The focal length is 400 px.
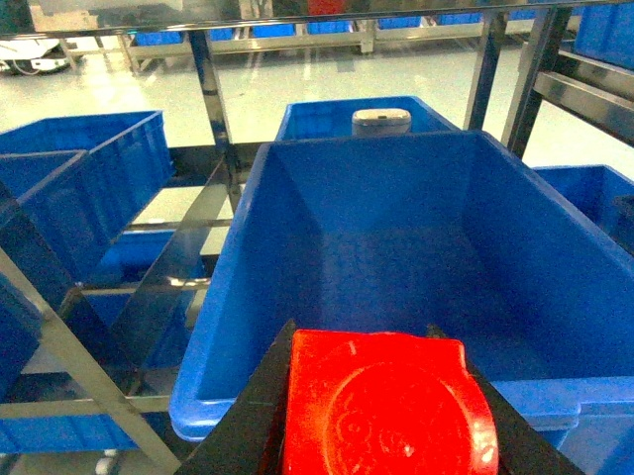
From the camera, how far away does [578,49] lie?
0.918m

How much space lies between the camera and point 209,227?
0.832 metres

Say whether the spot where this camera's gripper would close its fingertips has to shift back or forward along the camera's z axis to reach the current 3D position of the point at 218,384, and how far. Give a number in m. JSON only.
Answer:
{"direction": "forward", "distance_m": 0.177}

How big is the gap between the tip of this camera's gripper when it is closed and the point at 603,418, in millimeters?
207

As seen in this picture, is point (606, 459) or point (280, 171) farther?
point (280, 171)

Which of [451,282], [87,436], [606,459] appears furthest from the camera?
[87,436]

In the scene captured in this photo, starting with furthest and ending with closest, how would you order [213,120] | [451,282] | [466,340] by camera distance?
[213,120] → [451,282] → [466,340]

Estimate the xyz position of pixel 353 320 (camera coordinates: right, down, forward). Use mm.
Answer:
(37, 102, 538)

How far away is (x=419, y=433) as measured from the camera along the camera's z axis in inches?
2.40

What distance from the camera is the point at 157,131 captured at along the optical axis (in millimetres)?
964

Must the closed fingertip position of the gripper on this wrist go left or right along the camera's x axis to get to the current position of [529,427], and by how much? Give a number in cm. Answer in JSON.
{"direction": "right", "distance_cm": 2.5}

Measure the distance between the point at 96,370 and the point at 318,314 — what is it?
271 millimetres

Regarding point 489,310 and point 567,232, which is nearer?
point 567,232

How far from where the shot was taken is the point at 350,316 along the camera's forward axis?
54.3 cm

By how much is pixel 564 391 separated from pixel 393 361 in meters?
0.209

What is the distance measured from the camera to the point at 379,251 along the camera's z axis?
2.147 feet

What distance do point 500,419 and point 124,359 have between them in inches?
18.88

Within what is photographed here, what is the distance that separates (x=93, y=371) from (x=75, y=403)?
0.282ft

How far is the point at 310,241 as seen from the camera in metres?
0.684

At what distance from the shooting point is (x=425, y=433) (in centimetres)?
6.2

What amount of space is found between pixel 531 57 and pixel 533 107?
11.1cm

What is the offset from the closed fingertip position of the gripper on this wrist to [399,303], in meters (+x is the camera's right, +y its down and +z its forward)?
(0.095, 0.059, 0.455)

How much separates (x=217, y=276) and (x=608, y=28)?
0.997 metres

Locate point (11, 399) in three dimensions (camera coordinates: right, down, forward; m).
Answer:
(-0.367, 0.181, 0.458)

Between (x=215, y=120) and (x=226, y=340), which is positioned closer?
(x=226, y=340)

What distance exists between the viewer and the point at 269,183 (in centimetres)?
55.2

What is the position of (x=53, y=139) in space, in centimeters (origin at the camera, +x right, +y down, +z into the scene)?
(-71.0, -27.7, 102.4)
